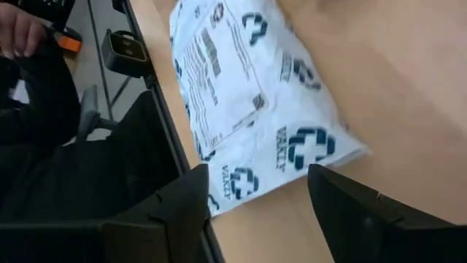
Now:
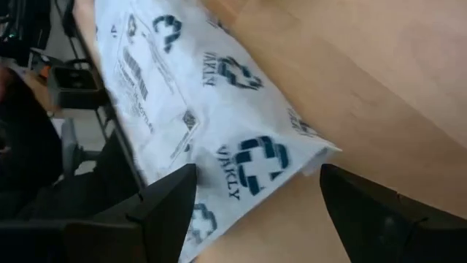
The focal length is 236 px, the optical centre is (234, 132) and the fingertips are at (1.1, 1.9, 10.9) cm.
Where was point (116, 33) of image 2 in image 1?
[198, 14]
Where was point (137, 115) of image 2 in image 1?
[203, 86]
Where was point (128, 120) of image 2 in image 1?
[191, 88]
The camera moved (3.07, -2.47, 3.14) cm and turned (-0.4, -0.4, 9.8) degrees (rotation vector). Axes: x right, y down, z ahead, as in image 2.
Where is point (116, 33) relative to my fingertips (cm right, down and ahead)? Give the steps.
Match in image 1: (198, 14)
Lens distortion: small
With the camera's turn undone = (198, 14) rotated by (0.4, 0.4, -9.8) degrees = (180, 20)
Parallax in x = 180 - 116 = 64 px
Pixels from centre = 180 - 234 = -54 px
Depth = (focal length * move right - pixels from centre * move ahead) / parallax = (236 * 3.07 - (-54) * 3.14) / 64 = (724.52 - (-169.56)) / 64 = 894.08 / 64 = 14.0 cm
Right of the camera = (x - centre x) * depth / focal length = (116 - 234) * 14.0 / 236 = -7.0 cm
Down from the camera = (y - centre y) * depth / focal length = (33 - 132) * 14.0 / 236 = -5.9 cm
From the fingertips = (right, down, depth) - fingertips = (-7.0, -5.9, 14.0) - (1.1, 1.9, 10.9) = (-8.1, -7.8, 3.1) cm
Would closing now pinch that exact spot? no
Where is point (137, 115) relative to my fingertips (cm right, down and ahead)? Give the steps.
Match in image 1: (203, 86)
Lens distortion: small
With the camera's turn undone = (203, 86) rotated by (0.4, 0.4, -9.8) degrees = (197, 90)
Parallax in x = 197 - 137 = 60 px
Pixels from centre = 197 - 234 = -37 px
Depth = (focal length * move right - pixels from centre * move ahead) / parallax = (236 * 3.07 - (-37) * 3.14) / 60 = (724.52 - (-116.18)) / 60 = 840.7 / 60 = 14.0 cm
Right of the camera = (x - centre x) * depth / focal length = (137 - 234) * 14.0 / 236 = -5.8 cm
Down from the camera = (y - centre y) * depth / focal length = (115 - 132) * 14.0 / 236 = -1.0 cm
From the fingertips = (right, down, depth) - fingertips = (-5.8, -1.0, 14.0) - (1.1, 1.9, 10.9) = (-6.9, -2.9, 3.1) cm
Would closing now pinch that exact spot? no
